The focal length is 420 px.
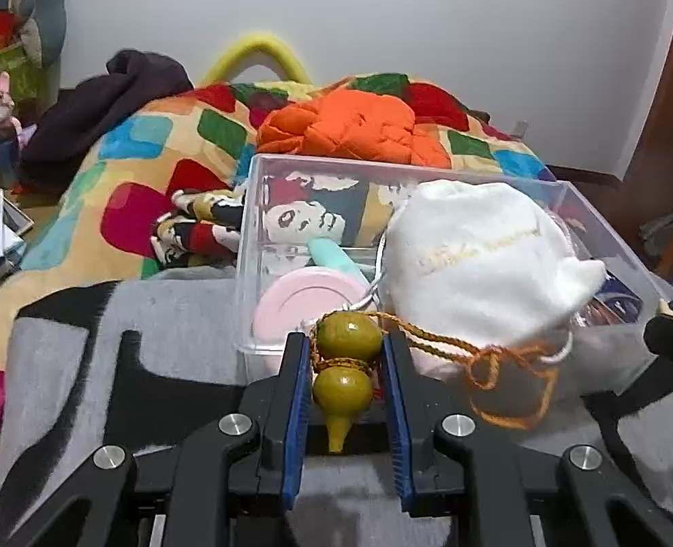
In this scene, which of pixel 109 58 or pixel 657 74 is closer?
pixel 109 58

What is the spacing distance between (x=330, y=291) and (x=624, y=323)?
0.547ft

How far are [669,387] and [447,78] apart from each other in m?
1.78

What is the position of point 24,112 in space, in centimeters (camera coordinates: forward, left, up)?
(94.8, 96.4, 46.7)

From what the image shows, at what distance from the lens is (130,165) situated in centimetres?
62.7

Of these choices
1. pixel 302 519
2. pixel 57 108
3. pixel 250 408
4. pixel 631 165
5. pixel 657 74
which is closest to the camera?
pixel 250 408

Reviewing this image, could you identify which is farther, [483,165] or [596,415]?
[483,165]

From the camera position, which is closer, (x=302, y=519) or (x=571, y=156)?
(x=302, y=519)

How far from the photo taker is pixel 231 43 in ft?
4.85

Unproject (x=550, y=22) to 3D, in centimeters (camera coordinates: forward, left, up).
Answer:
(153.4, -101.5, 117.3)

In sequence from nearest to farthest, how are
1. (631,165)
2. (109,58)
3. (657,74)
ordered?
(109,58), (657,74), (631,165)

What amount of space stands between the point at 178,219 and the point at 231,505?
46.0 cm

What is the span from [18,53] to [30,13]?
0.578 ft

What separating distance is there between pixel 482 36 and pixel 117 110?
158.5cm

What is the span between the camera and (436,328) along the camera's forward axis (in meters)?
0.15

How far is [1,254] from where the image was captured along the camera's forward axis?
48.1 cm

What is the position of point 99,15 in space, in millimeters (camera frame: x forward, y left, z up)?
(1264, 988, 1025)

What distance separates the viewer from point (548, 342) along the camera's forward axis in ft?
0.55

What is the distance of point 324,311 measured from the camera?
0.19 meters

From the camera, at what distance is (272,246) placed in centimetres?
31.0

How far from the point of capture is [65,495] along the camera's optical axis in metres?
0.05

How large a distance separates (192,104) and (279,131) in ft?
0.94

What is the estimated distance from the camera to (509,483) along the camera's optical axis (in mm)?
61
